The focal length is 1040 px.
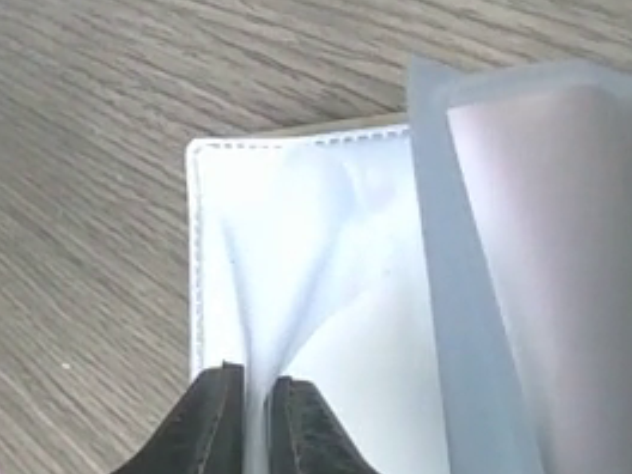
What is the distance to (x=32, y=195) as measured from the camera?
27.1cm

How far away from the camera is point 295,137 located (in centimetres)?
20.0

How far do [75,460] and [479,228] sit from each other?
0.513 ft

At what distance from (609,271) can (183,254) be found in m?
0.114

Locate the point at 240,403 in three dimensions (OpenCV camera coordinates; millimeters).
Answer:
(-11, 23, 142)

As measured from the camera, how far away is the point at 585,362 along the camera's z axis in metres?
0.133

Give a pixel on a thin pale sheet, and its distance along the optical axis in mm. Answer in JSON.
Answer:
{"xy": [336, 314], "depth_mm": 180}

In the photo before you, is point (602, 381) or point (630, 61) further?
point (630, 61)

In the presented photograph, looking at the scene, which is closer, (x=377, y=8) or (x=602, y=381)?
(x=602, y=381)

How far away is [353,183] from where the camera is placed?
184 mm

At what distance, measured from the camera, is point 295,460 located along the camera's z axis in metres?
0.106

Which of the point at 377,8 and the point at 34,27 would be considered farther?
the point at 34,27

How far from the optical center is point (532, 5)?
0.548ft

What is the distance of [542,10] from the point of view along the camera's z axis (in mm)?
166

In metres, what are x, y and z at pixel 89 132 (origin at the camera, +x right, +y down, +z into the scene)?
(-0.055, -0.025, 0.252)

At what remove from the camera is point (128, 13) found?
0.789ft

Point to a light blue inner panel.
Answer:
[302,254]

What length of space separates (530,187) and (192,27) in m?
0.110
